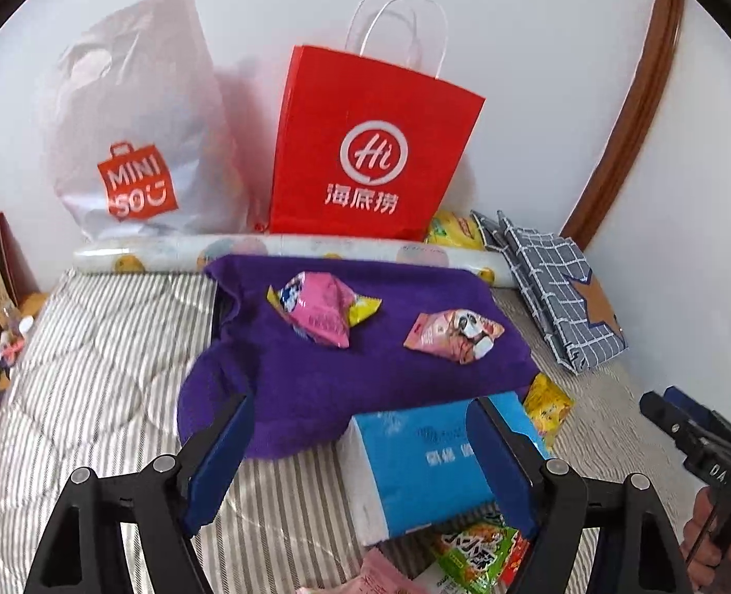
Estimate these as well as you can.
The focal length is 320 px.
What's the range from the camera to the panda at pixel (454, 336)? (in centimeters) Leave out the unit. -> 32.0
Please tell me the depth of the green printed packet at pixel (477, 549) as seen from the camera. (in centimeters) Leave out the unit. -> 14.9
Next: the orange logo at pixel (140, 185) or the grey-and-white striped mattress at pixel (111, 377), which is closer to the camera? -> grey-and-white striped mattress
How much distance separates the camera from the surface at (330, 503)? (in centimeters) Leave out the unit. -> 19.9
